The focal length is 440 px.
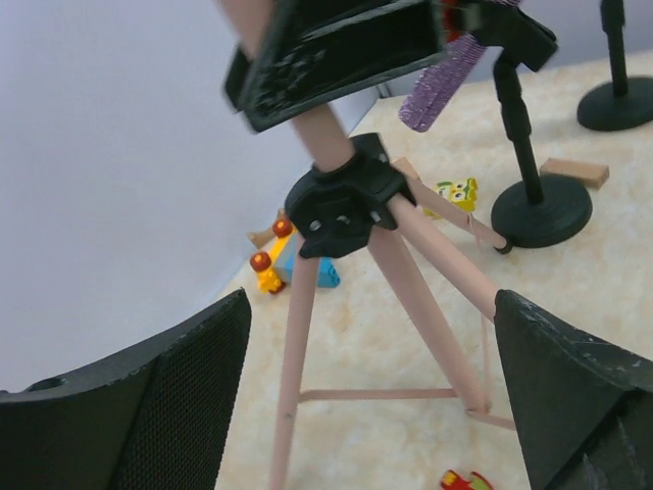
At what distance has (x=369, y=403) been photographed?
42.4 cm

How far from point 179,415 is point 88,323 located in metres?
0.584

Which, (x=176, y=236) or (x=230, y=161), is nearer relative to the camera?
(x=176, y=236)

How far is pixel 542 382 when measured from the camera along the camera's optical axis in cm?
10.2

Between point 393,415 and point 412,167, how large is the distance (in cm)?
39.1

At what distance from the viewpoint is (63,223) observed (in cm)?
58.3

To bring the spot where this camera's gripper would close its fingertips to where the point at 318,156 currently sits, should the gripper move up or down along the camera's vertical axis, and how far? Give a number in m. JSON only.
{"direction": "up", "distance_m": 0.058}

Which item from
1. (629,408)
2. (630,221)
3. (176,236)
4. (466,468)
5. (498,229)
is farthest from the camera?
(176,236)

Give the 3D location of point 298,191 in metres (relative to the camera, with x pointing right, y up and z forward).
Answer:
(-0.012, 0.025, 0.208)

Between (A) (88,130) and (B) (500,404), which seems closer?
(B) (500,404)

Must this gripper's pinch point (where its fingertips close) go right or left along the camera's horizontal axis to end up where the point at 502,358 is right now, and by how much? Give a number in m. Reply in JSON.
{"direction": "right", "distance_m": 0.040}

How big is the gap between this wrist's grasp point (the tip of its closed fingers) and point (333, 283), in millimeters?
425

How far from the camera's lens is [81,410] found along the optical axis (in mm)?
67

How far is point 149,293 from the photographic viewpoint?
2.170 ft

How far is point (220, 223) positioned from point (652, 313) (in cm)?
60.2

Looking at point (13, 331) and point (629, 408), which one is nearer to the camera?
point (629, 408)

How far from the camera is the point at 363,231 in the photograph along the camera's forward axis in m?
0.200

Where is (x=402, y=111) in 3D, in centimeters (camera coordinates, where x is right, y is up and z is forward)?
(7.8, 13.4, 44.0)

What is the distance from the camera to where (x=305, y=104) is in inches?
6.64

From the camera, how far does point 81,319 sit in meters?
0.601

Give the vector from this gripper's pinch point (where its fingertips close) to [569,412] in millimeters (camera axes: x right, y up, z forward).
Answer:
(35, -16, -61)

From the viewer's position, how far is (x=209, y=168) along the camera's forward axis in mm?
721

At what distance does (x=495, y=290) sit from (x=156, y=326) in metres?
0.587

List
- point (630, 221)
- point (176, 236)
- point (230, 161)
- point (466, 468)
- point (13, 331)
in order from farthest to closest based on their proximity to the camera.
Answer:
point (230, 161), point (176, 236), point (13, 331), point (630, 221), point (466, 468)

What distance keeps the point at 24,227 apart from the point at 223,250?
0.268m

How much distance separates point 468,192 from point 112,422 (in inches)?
20.99

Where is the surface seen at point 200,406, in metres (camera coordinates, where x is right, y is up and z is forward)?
(-0.030, -0.039, 0.109)
